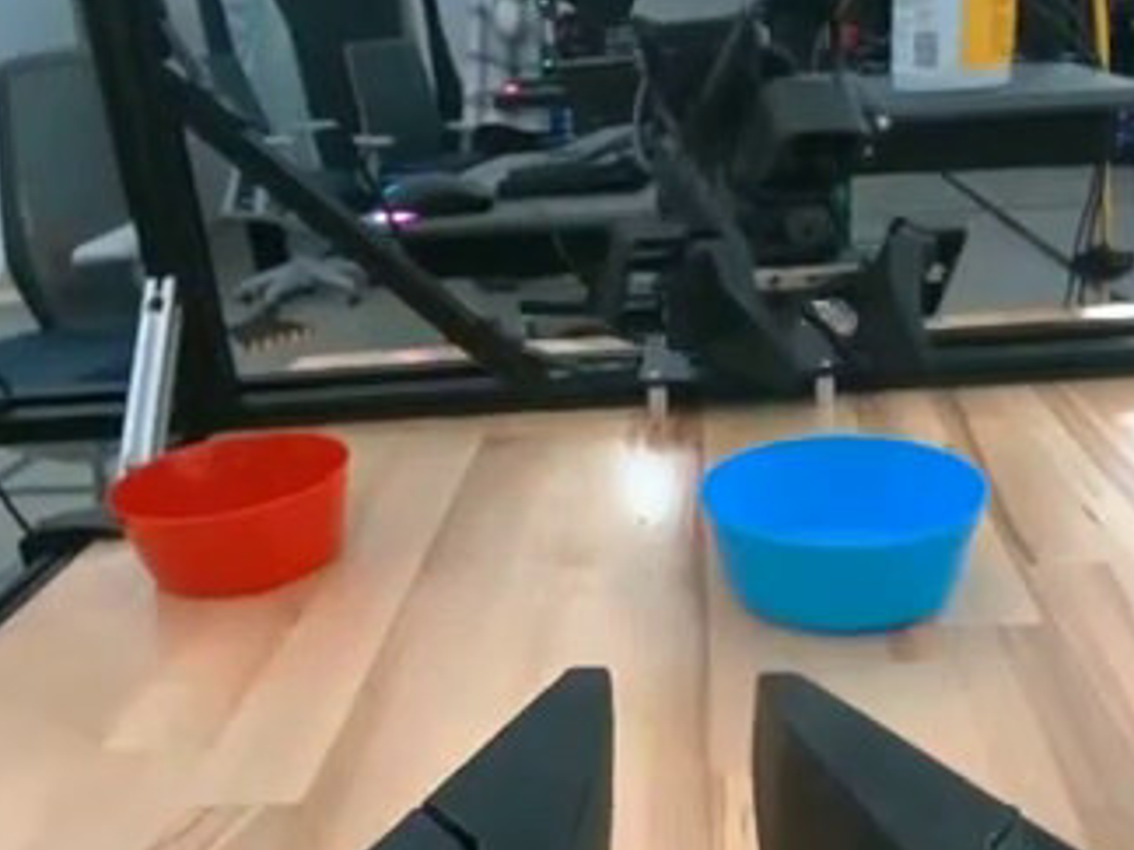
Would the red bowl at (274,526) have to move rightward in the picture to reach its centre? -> yes
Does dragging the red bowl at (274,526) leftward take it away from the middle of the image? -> yes
